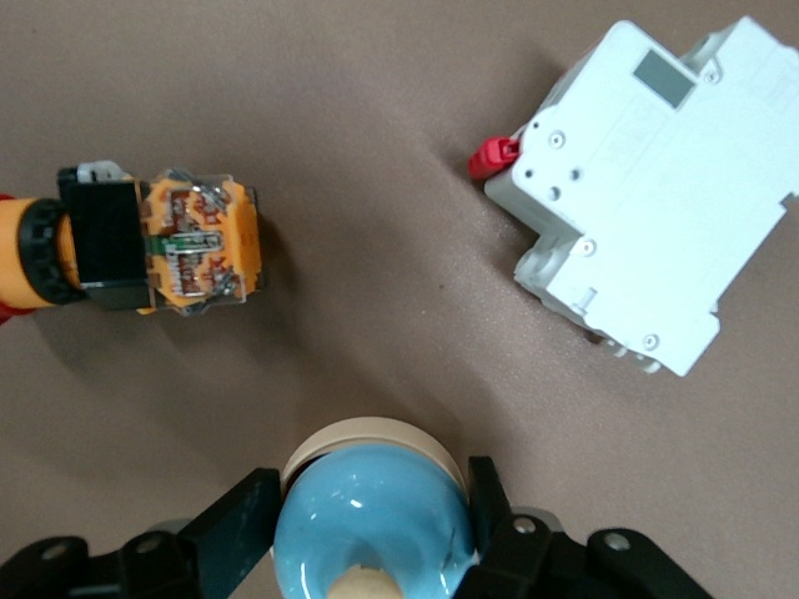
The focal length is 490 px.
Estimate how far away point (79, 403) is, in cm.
15.3
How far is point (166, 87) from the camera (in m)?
0.141
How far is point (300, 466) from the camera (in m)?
0.145
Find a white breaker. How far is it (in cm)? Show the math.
Position in the image: (653, 175)
Opposite edges: (543, 105), (766, 235)
Size in pixels = √((766 - 543)² + (235 - 105)²) = 258 px
Physical size ≈ 6.3 cm
Depth = focal length × physical size / size in pixels = 490 × 6.3 / 258 = 12.0 cm
